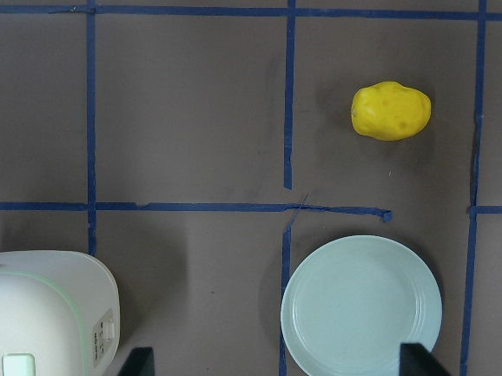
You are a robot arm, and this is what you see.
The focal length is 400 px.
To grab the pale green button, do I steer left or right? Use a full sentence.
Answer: Aligning the TCP with the pale green button requires a shift to the left.
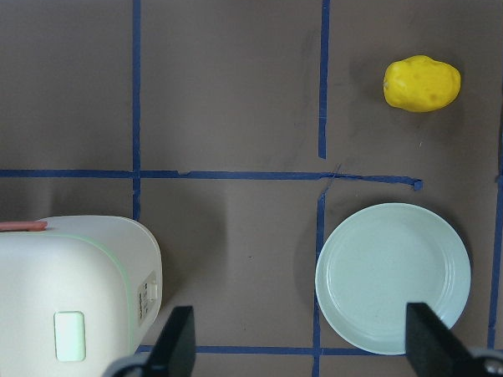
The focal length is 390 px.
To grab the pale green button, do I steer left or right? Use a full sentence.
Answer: Aligning the TCP with the pale green button requires a shift to the left.
